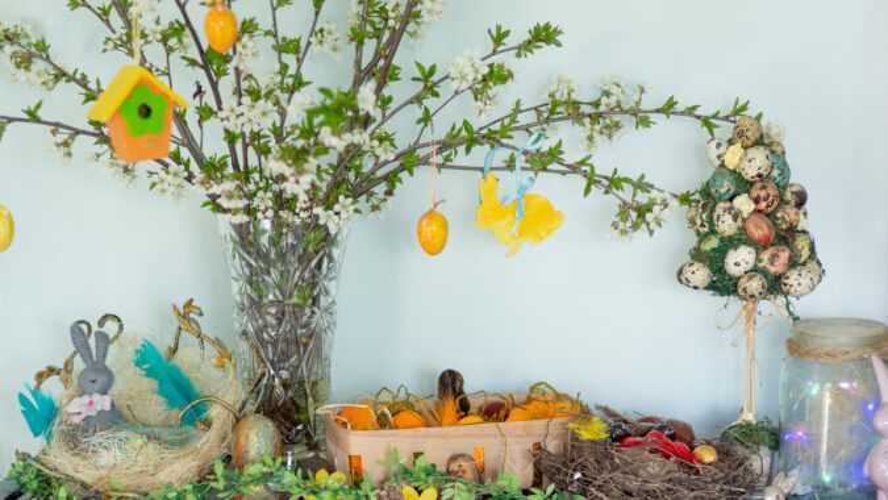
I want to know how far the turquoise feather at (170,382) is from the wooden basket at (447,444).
About 0.29 m
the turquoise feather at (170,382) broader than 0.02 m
Yes
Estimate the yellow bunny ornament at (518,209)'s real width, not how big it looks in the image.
About 0.07 m
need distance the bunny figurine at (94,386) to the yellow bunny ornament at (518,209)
About 0.45 m
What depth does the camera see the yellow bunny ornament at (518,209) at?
About 1.46 m
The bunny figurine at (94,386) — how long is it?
About 0.11 m
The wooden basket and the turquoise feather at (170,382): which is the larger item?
The wooden basket
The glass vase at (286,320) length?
About 0.24 m
